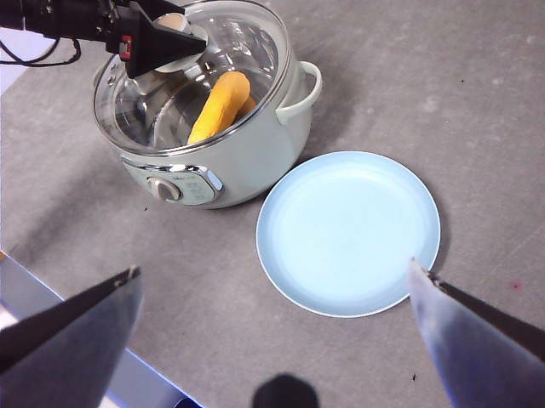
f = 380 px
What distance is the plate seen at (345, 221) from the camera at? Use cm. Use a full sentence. The distance between the lens and the plate seen at (345, 221) is 44.3 cm.
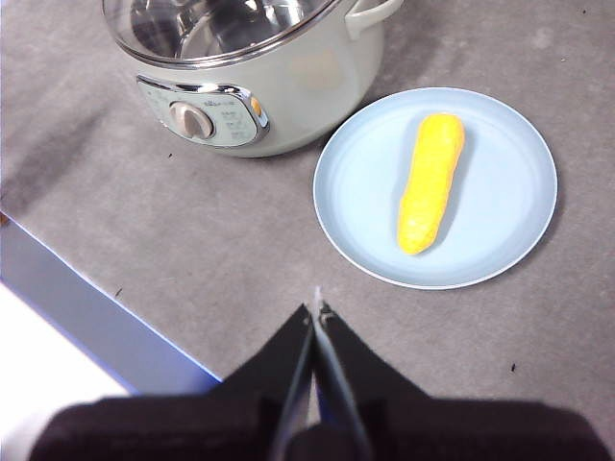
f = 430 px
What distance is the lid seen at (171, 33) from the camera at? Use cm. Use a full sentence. The distance between the lens and the lid seen at (171, 33) is 42.9 cm.
